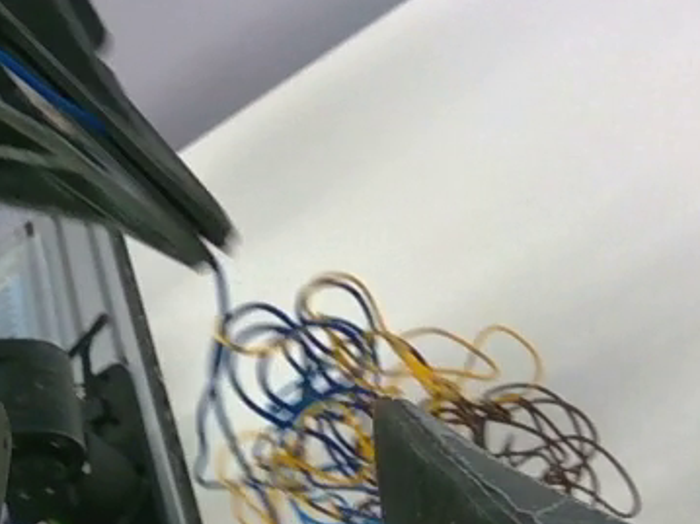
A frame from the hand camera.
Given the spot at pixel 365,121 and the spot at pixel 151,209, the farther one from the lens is the spot at pixel 365,121.
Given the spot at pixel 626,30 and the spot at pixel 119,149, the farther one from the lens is the spot at pixel 626,30.
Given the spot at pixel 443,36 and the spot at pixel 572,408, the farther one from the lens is the spot at pixel 443,36.
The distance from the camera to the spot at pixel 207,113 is 0.735 meters.
